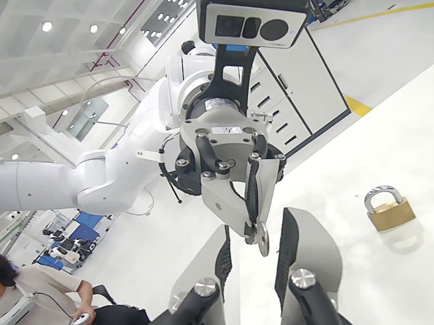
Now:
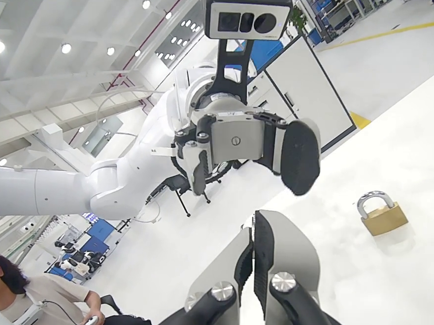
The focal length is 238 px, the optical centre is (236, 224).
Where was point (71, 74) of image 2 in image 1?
[53, 53]
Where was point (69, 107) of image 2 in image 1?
[52, 88]
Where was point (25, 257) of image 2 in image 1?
[13, 246]
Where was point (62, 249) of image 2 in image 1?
[51, 237]
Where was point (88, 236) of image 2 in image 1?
[77, 224]
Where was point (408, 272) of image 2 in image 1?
[417, 270]
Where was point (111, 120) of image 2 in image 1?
[96, 102]
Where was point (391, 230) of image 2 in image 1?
[398, 226]
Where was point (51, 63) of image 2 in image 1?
[31, 43]
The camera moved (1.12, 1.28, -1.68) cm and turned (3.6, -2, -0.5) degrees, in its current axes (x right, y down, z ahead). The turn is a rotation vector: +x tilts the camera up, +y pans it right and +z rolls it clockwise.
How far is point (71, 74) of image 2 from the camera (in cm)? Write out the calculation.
Same point in image 1: (53, 53)
Lens distortion: too large to triangulate
Depth: about 421.5 cm
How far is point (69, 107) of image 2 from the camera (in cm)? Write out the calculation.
Same point in image 1: (52, 88)
Lens distortion: too large to triangulate
Depth: about 450.4 cm
